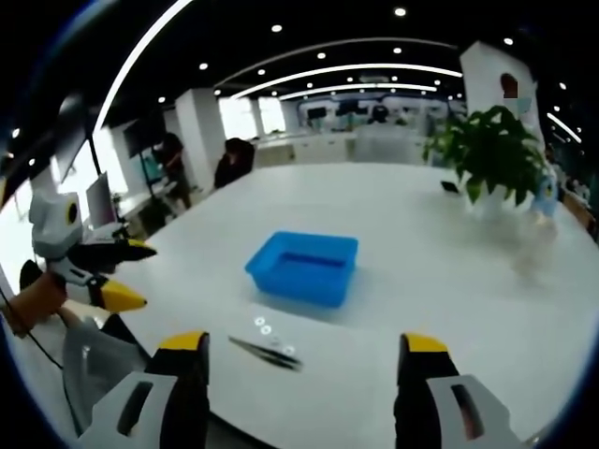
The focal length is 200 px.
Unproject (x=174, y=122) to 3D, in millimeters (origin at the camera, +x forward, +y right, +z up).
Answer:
(3323, -2957, 2718)

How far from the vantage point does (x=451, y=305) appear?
23.9 centimetres

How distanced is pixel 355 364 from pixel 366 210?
16.48 inches

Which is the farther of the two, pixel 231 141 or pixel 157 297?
pixel 231 141

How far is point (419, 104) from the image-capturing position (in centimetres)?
336.9

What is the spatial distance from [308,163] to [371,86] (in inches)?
142.20

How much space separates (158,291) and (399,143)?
1.778m

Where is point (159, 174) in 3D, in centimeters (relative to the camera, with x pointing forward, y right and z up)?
(141.1, -130.2, 59.1)

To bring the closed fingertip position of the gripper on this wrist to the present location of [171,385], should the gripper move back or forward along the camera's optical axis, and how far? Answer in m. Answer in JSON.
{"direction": "back", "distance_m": 0.077}

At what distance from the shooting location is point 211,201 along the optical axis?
0.866 meters

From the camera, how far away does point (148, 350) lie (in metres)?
0.241

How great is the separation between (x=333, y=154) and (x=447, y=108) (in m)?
3.679

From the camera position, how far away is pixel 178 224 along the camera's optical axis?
2.354ft

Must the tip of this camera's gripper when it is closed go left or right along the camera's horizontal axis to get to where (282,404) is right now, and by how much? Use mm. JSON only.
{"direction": "left", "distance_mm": 28}

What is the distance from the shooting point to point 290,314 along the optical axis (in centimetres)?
29.5

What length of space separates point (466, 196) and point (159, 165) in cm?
214.4

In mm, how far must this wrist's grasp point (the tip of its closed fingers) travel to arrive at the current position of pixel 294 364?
142

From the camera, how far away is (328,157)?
256.9cm

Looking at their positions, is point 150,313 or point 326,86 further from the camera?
point 326,86

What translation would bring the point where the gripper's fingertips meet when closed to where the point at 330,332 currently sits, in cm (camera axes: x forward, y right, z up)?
(13.2, 3.7, -7.0)

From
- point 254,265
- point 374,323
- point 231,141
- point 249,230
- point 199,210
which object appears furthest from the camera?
point 231,141

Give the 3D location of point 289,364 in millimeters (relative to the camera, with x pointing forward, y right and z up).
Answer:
(224, -16, -164)

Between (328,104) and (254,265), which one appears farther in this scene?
(328,104)

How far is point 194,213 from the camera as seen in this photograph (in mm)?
775

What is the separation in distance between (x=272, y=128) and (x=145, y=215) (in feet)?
14.829

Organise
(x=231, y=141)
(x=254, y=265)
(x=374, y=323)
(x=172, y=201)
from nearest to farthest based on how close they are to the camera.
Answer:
(x=374, y=323)
(x=254, y=265)
(x=231, y=141)
(x=172, y=201)

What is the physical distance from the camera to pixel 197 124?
3.016 meters
